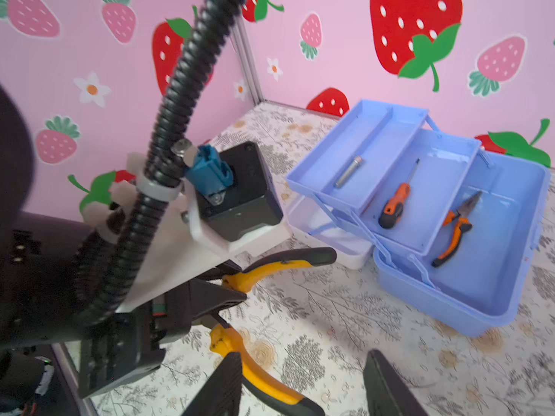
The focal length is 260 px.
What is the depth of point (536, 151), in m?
0.490
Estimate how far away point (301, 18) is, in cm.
61.5
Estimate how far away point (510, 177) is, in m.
0.413
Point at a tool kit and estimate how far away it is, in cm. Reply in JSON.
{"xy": [456, 307], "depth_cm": 27.9}
